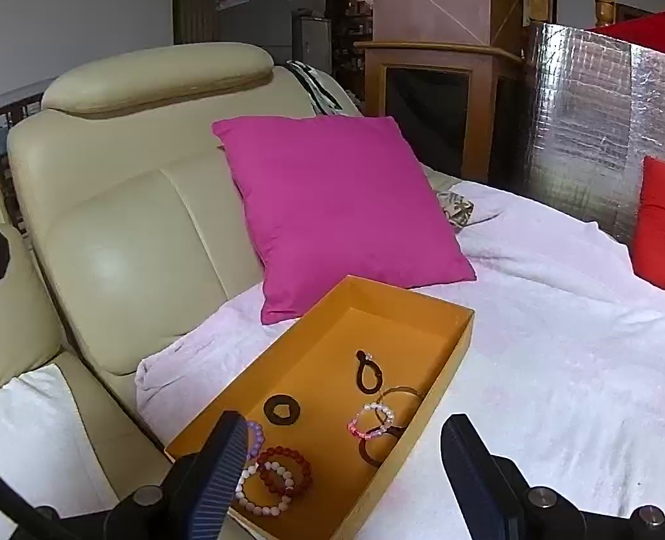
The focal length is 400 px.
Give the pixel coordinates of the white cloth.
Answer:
(593,376)

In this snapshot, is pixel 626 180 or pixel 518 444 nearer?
pixel 518 444

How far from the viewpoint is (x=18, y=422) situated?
401 mm

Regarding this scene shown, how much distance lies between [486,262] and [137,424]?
28.38 inches

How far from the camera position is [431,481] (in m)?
0.359

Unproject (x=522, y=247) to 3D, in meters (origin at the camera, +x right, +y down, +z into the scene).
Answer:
(0.394, -0.054, 0.761)

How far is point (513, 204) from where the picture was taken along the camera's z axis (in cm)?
84.4

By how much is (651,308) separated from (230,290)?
2.694 ft

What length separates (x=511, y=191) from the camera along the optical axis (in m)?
1.224

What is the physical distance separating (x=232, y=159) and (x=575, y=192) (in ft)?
3.343

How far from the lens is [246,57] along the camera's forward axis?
799 mm

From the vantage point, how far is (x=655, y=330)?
549 mm

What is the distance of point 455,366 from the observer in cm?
46.8

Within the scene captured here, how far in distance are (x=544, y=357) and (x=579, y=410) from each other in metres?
0.104

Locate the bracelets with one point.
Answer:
(273,479)

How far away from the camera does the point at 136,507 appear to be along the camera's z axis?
0.226 ft

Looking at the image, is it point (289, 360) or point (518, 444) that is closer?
point (518, 444)

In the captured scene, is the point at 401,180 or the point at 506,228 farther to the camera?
the point at 506,228

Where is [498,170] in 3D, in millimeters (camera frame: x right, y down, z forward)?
(502, -314, 1119)
